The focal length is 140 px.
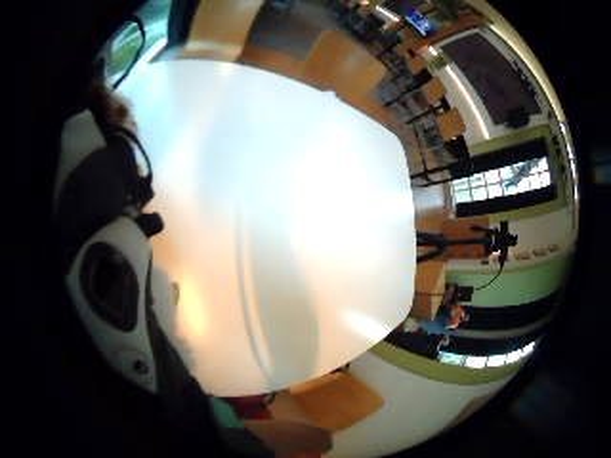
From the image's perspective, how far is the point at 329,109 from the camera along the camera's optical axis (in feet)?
0.97

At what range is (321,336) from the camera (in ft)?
0.87

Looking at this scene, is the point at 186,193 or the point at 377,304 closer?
the point at 186,193

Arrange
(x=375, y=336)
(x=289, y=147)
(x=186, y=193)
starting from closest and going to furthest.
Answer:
(x=186, y=193) → (x=289, y=147) → (x=375, y=336)

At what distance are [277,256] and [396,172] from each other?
46.7 cm

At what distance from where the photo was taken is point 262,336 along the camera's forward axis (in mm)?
204

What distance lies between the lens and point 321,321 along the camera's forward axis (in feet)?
0.87

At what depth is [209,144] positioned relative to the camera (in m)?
0.17

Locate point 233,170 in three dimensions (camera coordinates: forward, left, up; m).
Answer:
(0.195, 0.115, 0.075)

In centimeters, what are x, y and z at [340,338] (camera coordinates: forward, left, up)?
(29.1, -7.7, -29.8)

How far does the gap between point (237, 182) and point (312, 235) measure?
155 millimetres

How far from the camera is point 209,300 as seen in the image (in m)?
0.17

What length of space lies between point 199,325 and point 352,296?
12.43 inches

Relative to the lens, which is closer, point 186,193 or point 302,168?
point 186,193

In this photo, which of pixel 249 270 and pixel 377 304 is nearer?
pixel 249 270

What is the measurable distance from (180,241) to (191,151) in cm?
13.2

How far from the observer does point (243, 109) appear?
198 mm

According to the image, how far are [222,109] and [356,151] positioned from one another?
307 millimetres

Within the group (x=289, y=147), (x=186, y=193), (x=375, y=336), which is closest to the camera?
(x=186, y=193)

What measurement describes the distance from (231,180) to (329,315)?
32.2 cm

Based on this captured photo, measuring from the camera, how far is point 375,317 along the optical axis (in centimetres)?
35.9

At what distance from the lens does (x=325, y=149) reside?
284 millimetres

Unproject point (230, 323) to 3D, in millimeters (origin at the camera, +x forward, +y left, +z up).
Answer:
(180, 129, -167)
